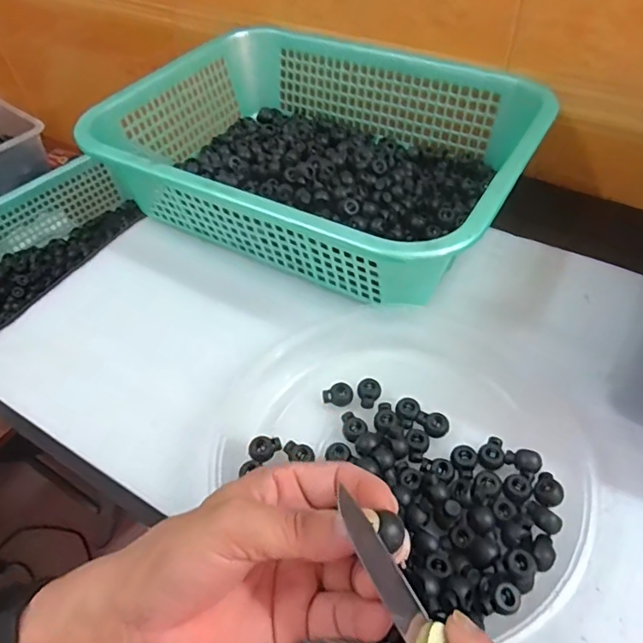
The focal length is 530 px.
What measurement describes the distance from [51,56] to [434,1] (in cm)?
81.8

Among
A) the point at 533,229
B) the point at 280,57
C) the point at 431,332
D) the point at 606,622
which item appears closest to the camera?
the point at 606,622

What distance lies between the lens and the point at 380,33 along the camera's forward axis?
62.2cm

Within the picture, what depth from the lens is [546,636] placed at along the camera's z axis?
299 mm

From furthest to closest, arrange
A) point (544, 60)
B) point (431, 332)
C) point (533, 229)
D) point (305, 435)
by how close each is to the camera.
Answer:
point (533, 229) → point (544, 60) → point (431, 332) → point (305, 435)

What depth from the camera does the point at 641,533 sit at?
1.063 ft

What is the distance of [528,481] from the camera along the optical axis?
0.339 m

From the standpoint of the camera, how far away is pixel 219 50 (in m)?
0.604

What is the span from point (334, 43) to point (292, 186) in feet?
0.667

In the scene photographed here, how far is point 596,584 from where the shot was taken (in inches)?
12.19

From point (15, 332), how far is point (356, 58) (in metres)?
0.443

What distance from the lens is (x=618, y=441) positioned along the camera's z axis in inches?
14.86

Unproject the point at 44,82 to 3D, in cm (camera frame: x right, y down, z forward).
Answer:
(-55.5, -48.0, 106.6)

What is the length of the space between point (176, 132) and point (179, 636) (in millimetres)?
504

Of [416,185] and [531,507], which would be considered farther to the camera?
[416,185]

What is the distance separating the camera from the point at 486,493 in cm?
33.9

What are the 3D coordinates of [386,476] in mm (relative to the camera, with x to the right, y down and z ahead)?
(43, 103, 350)

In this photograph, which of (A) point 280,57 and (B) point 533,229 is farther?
(A) point 280,57

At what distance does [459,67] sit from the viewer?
535mm

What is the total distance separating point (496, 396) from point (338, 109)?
1.304 ft

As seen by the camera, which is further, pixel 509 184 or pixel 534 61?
pixel 534 61

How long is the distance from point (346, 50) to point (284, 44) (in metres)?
0.084

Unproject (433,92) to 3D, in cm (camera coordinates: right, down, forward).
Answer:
(11.9, -24.3, 55.9)
